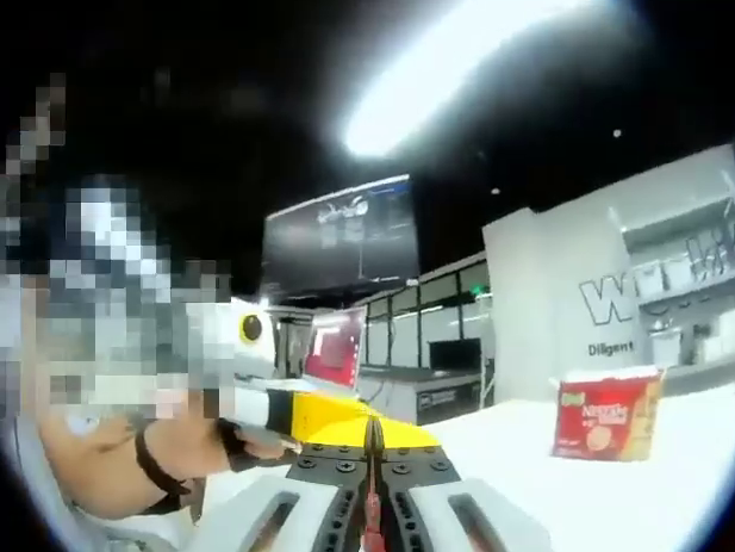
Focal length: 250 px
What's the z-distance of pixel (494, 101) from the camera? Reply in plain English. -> Depth: 4.6 ft.
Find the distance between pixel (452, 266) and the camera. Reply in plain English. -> It's about 13.4 ft away.
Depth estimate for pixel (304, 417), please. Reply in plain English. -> Somewhere near 0.4 ft.
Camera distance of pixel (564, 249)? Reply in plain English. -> Roughly 6.9 ft.
